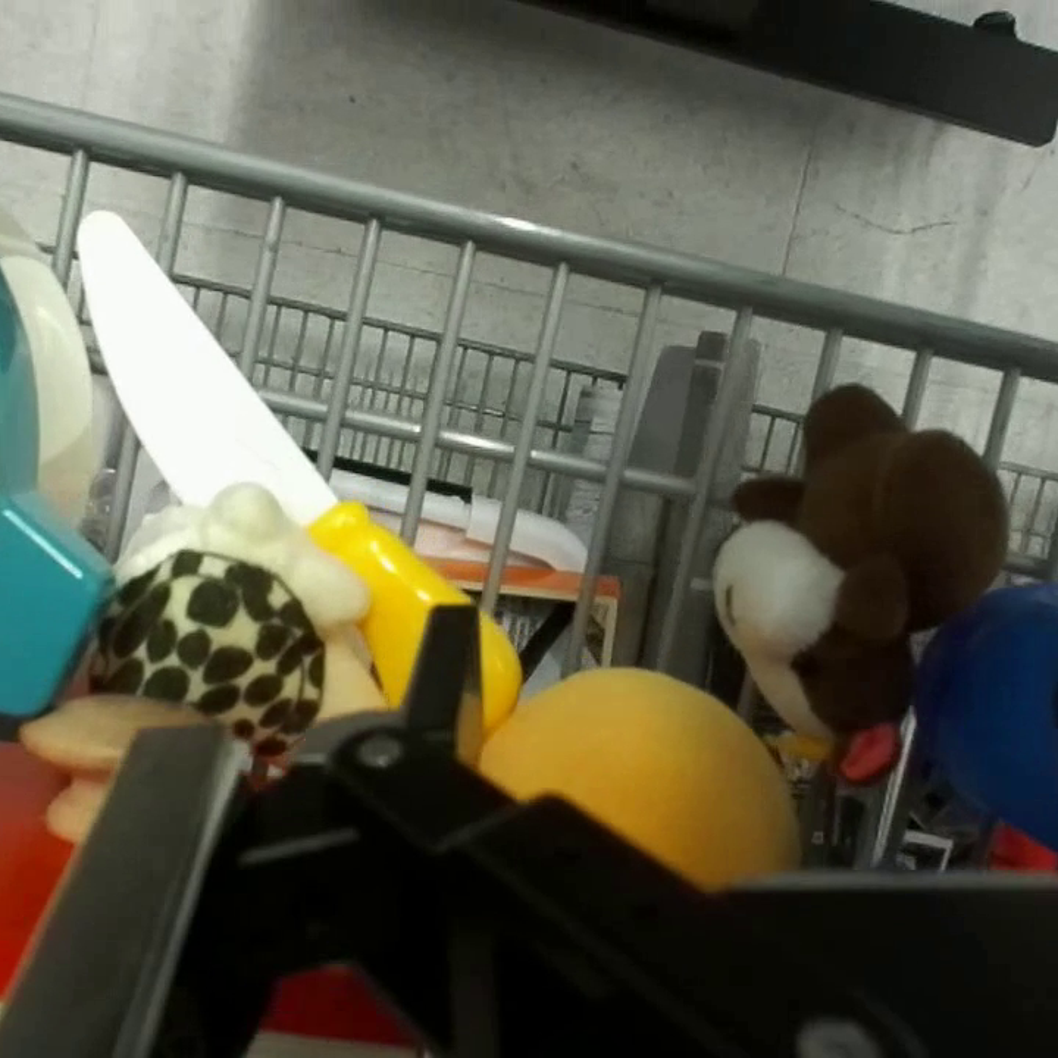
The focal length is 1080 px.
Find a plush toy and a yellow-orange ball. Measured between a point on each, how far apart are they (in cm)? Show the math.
Plush toy: pixel (864, 553), depth ≈ 20.1 cm
Yellow-orange ball: pixel (623, 739), depth ≈ 19.7 cm
Difference in the image plane ≈ 5.6 cm
Depth difference = 20.1 - 19.7 = 0.4 cm
Total distance = √(difference in the image plane² + depth difference²) = √(5.6² + 0.4²) = 5.6 cm
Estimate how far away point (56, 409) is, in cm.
20.8
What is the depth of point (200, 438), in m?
0.220
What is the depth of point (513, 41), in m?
0.930
